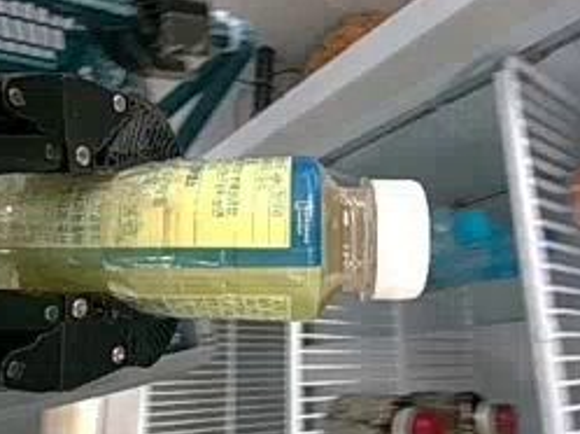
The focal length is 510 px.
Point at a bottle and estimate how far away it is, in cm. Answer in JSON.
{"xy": [210, 239], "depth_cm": 14.0}
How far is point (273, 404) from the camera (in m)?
1.058
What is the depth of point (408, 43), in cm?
41.5
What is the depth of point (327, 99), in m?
0.497
